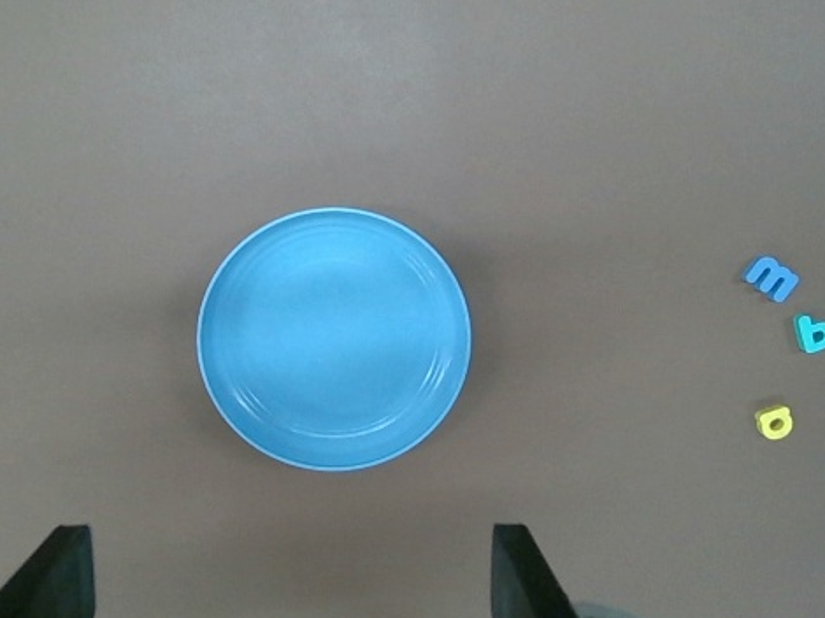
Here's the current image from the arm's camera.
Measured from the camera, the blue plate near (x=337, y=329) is 50.8 centimetres away.
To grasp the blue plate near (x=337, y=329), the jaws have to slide right.
